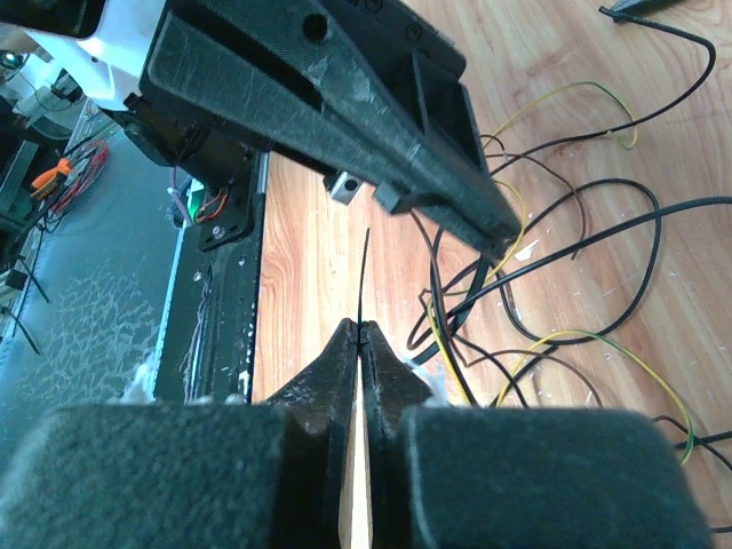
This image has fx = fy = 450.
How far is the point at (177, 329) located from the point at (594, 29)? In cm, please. 45.0 centimetres
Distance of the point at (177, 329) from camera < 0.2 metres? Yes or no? no
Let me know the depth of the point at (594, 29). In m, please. 0.339 metres
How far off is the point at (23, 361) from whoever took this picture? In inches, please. 23.1 inches
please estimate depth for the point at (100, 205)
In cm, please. 68.9 centimetres
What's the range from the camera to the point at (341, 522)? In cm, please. 6.5 centimetres
